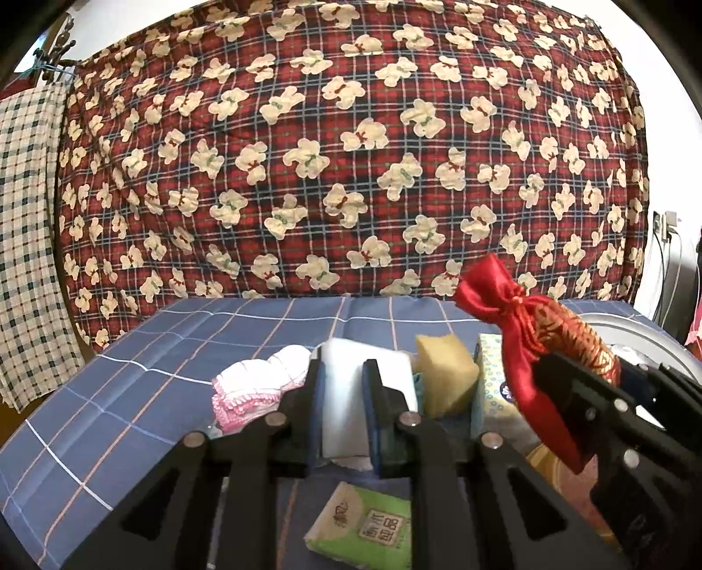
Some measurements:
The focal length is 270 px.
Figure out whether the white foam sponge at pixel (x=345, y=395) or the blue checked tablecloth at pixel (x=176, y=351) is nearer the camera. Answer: white foam sponge
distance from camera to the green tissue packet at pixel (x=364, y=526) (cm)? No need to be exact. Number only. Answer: 12
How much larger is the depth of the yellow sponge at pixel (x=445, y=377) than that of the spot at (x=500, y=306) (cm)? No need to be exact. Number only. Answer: 8
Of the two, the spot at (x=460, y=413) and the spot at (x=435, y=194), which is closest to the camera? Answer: spot at (x=460, y=413)
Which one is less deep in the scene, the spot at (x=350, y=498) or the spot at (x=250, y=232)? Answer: spot at (x=350, y=498)
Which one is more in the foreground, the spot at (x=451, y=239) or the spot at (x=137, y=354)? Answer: spot at (x=137, y=354)
